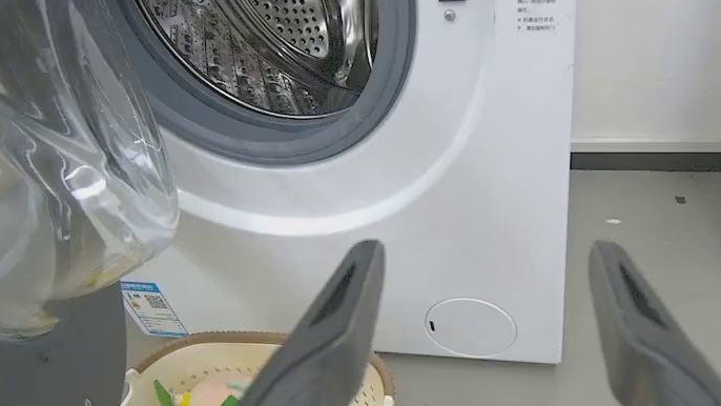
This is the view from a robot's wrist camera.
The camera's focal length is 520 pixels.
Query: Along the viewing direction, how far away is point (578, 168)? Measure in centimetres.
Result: Along the camera's viewing axis, point (578, 168) is 99.4 cm out.
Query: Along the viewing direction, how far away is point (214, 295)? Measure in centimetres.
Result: Along the camera's viewing axis, point (214, 295) is 72.5 cm out.
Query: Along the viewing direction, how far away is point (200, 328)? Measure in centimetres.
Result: Along the camera's viewing axis, point (200, 328) is 78.4 cm out.
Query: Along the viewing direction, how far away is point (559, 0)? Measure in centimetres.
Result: Along the camera's viewing axis, point (559, 0) is 37.3 cm out.
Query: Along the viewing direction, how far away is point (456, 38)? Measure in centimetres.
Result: Along the camera's viewing axis, point (456, 38) is 43.7 cm out.
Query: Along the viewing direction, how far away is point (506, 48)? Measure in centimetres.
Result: Along the camera's viewing axis, point (506, 48) is 40.8 cm out.
